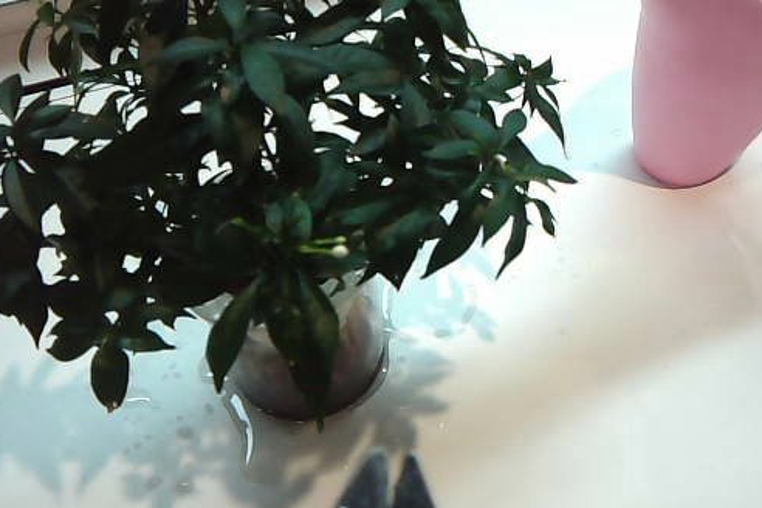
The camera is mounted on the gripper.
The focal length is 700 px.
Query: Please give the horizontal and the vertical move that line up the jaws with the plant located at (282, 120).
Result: left by 4.2 cm / up by 0.4 cm
